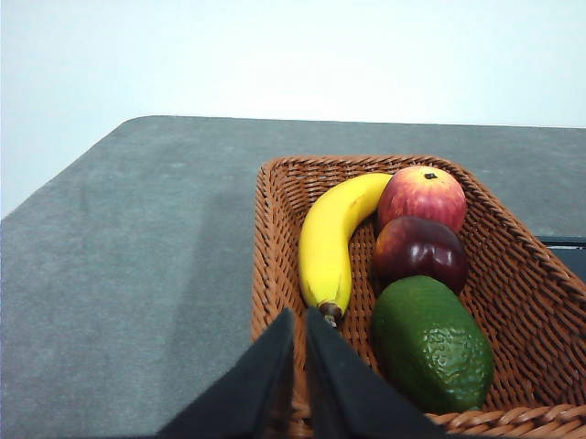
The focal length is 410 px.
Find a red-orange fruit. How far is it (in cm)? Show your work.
Position in the image: (424, 197)
Endpoints: (381, 196), (465, 200)
Apparent size = sqrt((465 - 381)**2 + (200 - 196)**2) = 84 px
True size ~ 6.6 cm
Depth = focal length * true size / apparent size = 410 * 6.6 / 84 = 32.2 cm
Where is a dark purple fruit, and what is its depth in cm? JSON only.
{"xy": [422, 251], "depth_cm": 27.9}
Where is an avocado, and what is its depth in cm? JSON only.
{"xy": [429, 343], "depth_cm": 21.4}
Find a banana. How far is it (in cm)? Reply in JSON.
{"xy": [331, 243], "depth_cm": 29.8}
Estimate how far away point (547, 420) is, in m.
0.172
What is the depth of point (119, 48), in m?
0.661
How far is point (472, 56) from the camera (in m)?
0.675
